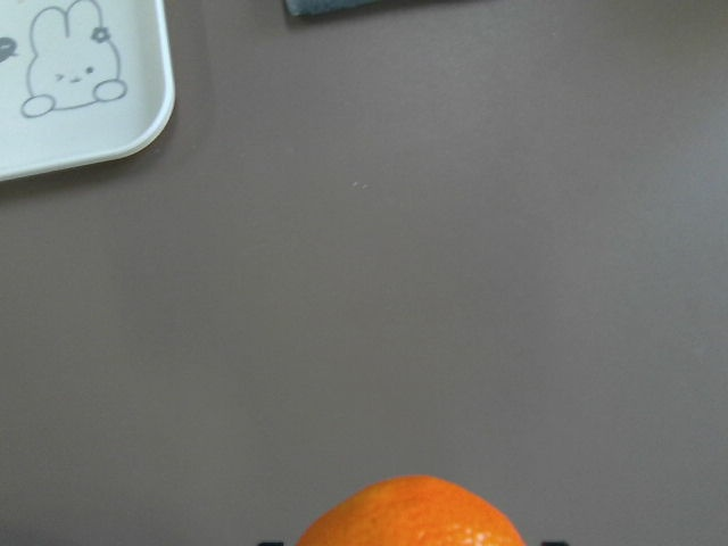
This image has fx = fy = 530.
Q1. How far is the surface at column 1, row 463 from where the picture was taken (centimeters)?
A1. 26.3 cm

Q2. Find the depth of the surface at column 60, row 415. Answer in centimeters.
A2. 26.3 cm

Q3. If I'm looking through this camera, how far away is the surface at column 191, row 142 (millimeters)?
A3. 273 mm

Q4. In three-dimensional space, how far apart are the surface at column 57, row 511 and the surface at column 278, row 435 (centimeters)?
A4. 11.7 cm

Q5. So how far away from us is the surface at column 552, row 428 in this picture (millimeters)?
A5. 240 mm

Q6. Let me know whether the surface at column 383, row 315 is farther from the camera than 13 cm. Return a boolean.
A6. true

